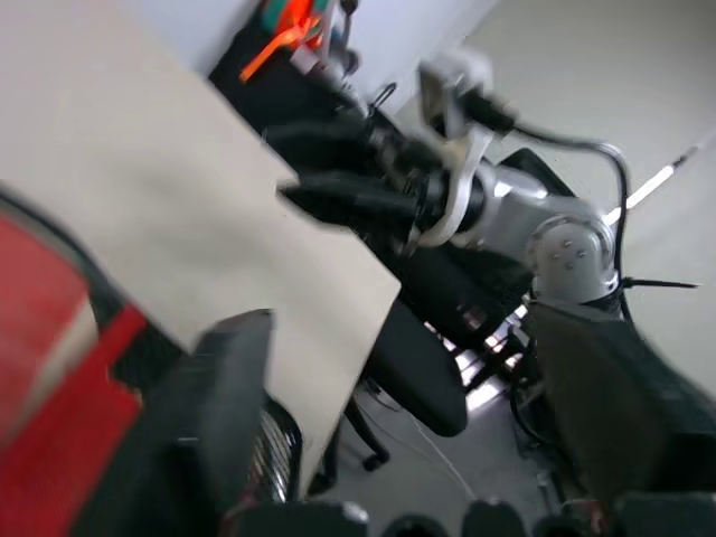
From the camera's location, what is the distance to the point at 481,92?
24.6 centimetres

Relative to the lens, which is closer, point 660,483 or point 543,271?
point 660,483

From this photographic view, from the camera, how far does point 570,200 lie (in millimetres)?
313

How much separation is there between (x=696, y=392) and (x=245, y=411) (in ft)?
0.260

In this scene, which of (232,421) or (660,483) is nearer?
(660,483)

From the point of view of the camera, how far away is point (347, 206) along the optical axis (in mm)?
254

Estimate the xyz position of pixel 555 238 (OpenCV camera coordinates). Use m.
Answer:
(0.138, -0.022, 0.304)

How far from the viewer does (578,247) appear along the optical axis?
299mm

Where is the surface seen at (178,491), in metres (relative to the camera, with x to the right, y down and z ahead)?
(-0.028, 0.035, 0.069)

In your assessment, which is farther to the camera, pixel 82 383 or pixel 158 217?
pixel 158 217

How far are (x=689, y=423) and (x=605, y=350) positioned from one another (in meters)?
0.019

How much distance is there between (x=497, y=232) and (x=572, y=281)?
6.3 cm

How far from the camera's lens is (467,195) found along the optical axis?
27.6 cm

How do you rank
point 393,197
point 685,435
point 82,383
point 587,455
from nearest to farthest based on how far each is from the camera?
point 685,435, point 587,455, point 82,383, point 393,197

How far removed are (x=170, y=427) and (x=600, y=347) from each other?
0.075 m

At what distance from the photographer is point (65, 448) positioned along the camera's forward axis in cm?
16.4

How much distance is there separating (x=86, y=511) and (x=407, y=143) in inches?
9.94

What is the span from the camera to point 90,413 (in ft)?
0.584

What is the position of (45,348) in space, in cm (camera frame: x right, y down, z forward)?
(-13.3, 3.3, 18.5)

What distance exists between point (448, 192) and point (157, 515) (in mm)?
243

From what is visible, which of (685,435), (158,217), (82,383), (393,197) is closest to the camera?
(685,435)

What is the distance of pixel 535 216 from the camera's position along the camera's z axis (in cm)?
30.5

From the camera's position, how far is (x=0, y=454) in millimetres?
150
